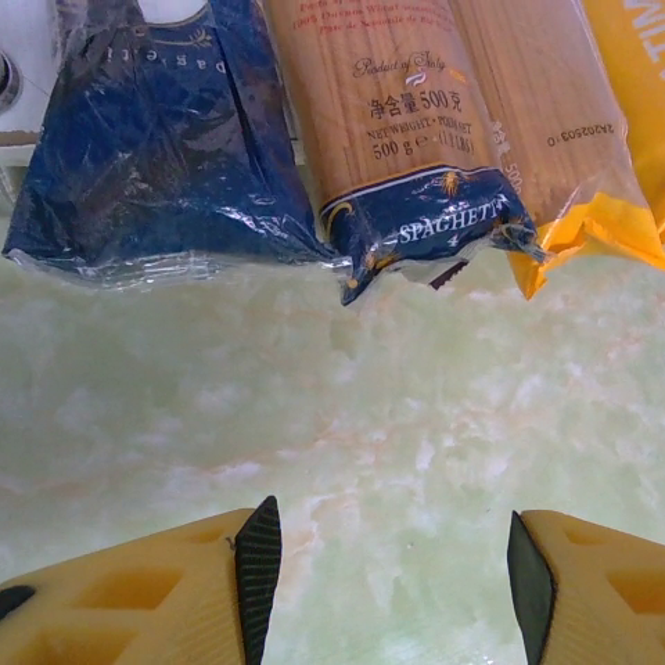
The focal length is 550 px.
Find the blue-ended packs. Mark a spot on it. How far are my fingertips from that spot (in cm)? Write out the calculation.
Where the fingertips would meet: at (394, 502), depth ≈ 9.5 cm
Blue-ended packs: at (416, 154), depth ≈ 17.1 cm
Ahead = object depth - fingertip depth = 17.1 - 9.5 = 7.6 cm
Right of the fingertips ≈ 0.8 cm
Down from the fingertips ≈ -8.6 cm
Total distance = √(ahead² + right² + down²) = √(7.6² + 0.8² + (-8.6)²) = 11.5 cm
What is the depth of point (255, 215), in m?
0.140
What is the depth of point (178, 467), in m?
0.205
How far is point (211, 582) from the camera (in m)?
0.065
